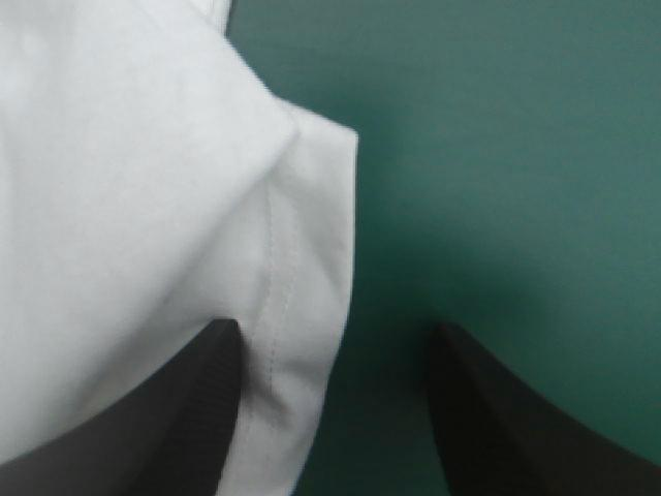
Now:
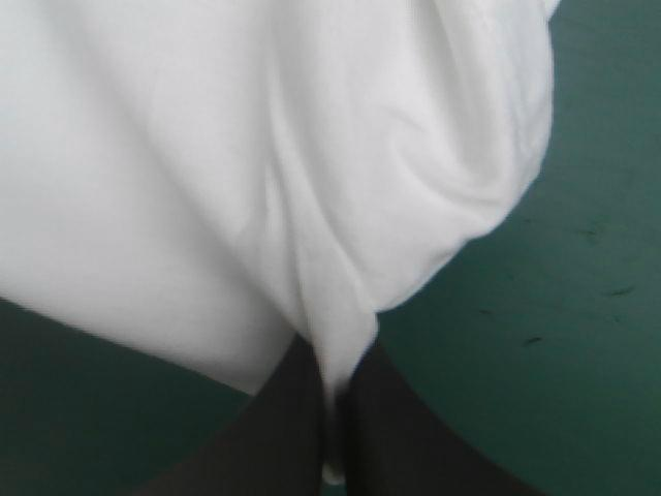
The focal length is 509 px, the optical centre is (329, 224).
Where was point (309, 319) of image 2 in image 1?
moved
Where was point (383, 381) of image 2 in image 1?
on the gripper
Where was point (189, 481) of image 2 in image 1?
on the gripper
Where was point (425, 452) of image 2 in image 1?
on the gripper
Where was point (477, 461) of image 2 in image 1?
on the gripper
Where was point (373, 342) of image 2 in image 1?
on the gripper
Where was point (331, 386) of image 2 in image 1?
on the gripper
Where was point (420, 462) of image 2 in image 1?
on the gripper
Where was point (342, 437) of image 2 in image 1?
on the gripper
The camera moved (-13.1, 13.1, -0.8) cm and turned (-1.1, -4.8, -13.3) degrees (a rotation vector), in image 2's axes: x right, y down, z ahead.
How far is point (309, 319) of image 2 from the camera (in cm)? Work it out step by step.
Same point in image 1: it moved, so can't triangulate
Depth: about 11.9 cm
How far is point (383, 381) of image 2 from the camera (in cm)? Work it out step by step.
Same point in image 1: it moves with the camera, so can't triangulate
Depth: about 9.0 cm
